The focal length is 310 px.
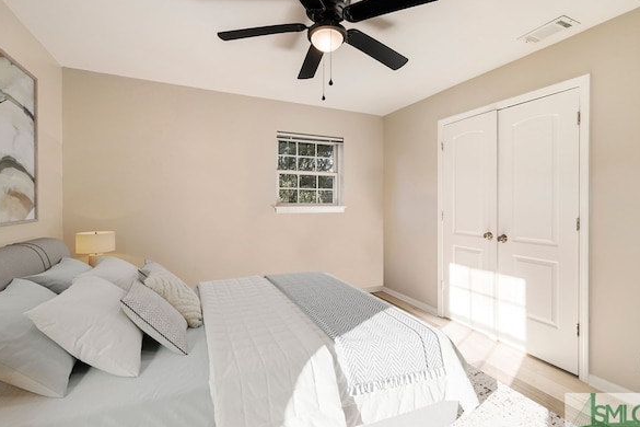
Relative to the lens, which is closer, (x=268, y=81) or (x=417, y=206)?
(x=268, y=81)

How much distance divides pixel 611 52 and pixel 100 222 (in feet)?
14.6

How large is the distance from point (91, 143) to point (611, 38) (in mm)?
4362

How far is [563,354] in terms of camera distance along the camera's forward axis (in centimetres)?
241

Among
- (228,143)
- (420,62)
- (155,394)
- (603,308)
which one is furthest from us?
(228,143)

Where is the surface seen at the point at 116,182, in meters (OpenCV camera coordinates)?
(-2.02, -0.31, 3.11)

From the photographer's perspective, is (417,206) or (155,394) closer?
(155,394)

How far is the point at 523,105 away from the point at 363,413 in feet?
8.90

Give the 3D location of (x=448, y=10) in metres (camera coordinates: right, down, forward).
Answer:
(0.85, -1.34, 1.99)

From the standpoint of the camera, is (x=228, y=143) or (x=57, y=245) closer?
(x=57, y=245)

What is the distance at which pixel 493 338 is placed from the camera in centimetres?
297

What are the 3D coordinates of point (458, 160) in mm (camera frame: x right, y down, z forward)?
(1490, -570, 3255)

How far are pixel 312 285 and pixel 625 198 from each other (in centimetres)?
228

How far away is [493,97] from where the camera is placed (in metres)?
2.88

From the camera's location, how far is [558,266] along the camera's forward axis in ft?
7.93

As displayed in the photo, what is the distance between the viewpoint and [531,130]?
2.57 m

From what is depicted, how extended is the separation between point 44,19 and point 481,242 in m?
3.99

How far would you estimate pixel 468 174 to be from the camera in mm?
3152

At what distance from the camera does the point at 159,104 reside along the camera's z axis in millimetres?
3248

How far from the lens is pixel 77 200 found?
9.78 ft

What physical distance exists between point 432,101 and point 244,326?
3205 mm

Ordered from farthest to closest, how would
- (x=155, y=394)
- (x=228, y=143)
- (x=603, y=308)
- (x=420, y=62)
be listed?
(x=228, y=143), (x=420, y=62), (x=603, y=308), (x=155, y=394)

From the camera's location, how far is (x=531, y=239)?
260cm
